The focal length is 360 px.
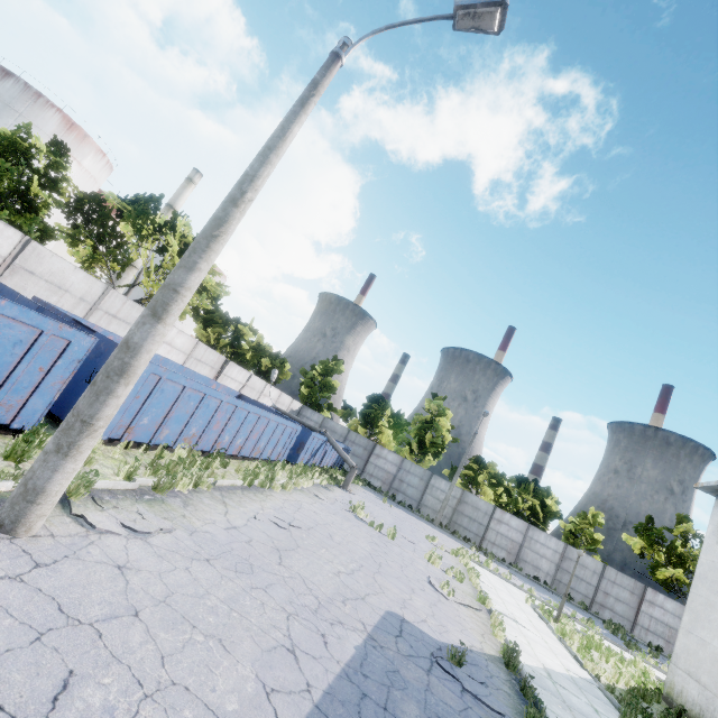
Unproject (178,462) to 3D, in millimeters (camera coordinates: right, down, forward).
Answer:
(-4639, 2674, 9250)

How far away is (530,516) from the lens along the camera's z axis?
33406 mm

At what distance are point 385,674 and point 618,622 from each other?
32.2 m

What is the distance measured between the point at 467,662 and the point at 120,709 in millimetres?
7013

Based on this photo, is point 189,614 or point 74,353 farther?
point 74,353

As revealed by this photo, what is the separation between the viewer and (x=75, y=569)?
440 centimetres

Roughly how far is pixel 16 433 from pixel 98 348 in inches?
109

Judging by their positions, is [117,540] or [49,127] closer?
[117,540]

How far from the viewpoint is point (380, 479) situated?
1307 inches

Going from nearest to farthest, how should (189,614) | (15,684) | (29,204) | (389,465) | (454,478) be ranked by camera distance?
(15,684)
(189,614)
(29,204)
(454,478)
(389,465)

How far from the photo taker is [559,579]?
93.2 feet

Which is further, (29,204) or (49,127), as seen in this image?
(49,127)

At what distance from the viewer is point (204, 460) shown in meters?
11.2

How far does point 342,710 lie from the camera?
443 centimetres

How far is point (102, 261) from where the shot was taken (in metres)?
19.6

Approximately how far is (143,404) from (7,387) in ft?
9.89

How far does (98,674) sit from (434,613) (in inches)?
335

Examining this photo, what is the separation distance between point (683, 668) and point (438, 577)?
9098 millimetres

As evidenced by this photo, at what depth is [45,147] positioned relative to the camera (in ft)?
46.6

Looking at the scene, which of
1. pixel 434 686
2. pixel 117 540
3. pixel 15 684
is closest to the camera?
pixel 15 684

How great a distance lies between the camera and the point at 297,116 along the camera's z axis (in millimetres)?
5902

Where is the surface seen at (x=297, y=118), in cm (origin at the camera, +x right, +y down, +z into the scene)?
(-101, -396, 591)

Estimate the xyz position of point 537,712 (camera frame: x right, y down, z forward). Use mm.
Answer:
(3162, 6255, 6344)
